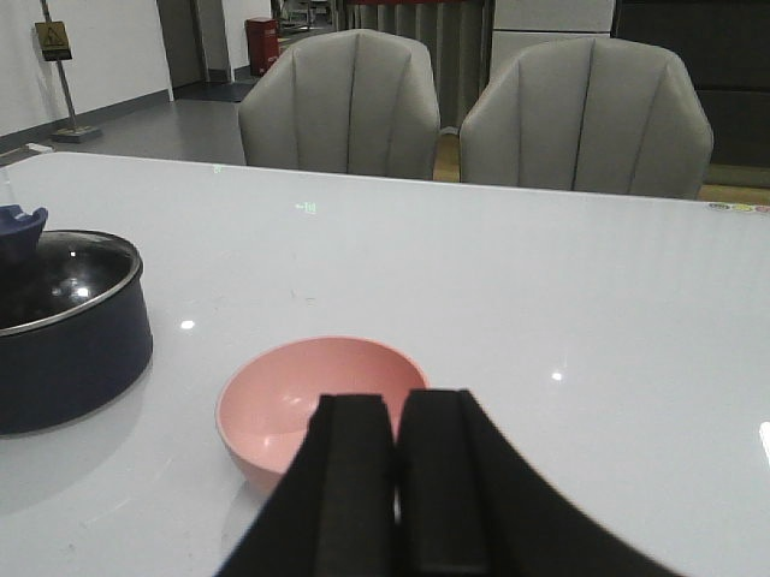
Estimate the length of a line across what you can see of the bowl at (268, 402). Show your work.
Actual span ≈ 13.0 cm
Edge pixels: (224, 440), (405, 357)
Apparent span = sqrt((405 - 224)^2 + (440 - 357)^2) = 199 px
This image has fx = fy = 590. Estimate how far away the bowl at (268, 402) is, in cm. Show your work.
Depth = focal length * actual span / apparent span = 590 * 13.0 / 199 = 38.5 cm
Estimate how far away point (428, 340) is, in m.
0.529
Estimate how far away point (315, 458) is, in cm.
9.2
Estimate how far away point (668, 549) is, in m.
0.339
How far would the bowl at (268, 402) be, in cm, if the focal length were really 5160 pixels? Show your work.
Depth = focal length * actual span / apparent span = 5160 * 13.0 / 199 = 337.1 cm
